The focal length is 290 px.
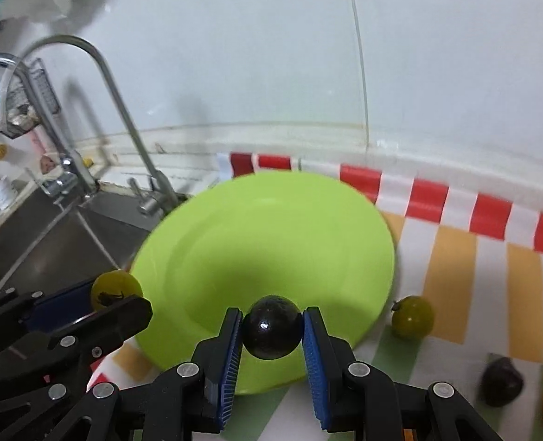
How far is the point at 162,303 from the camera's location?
0.212 metres

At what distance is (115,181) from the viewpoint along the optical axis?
46.2 cm

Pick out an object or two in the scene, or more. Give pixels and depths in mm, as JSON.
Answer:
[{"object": "striped cloth", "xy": [477, 290], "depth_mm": 169}, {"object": "dark fruit", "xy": [271, 332], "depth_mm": 106}]

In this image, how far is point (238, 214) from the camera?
28.0 cm

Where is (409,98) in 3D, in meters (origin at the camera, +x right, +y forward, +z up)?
(0.120, 0.213, 0.109)

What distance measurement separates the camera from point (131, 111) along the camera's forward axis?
1.338ft

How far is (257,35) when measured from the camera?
237 millimetres

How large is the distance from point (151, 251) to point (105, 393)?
205mm

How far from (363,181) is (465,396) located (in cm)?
20.8

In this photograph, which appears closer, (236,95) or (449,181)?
(449,181)

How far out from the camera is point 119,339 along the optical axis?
0.108m

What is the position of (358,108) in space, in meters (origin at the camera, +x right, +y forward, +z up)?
(0.081, 0.246, 0.106)

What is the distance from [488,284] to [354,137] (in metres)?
0.183

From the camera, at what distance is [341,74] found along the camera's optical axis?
0.755ft

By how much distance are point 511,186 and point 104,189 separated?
0.603 m

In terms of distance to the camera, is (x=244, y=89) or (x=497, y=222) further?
(x=244, y=89)

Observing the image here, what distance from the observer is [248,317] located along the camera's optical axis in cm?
11.4
